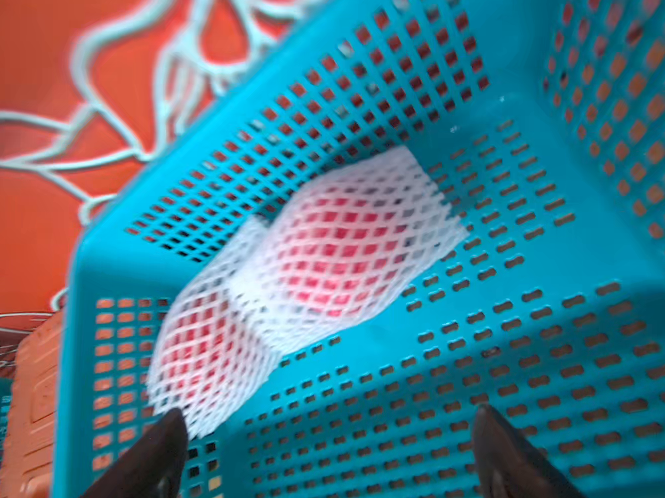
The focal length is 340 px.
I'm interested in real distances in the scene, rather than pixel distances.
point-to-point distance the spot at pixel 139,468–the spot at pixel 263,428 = 195 millimetres
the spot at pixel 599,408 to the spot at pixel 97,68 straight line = 281 millimetres
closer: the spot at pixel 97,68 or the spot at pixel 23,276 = The spot at pixel 97,68
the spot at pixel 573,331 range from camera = 165 millimetres
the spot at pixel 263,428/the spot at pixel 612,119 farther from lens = The spot at pixel 263,428
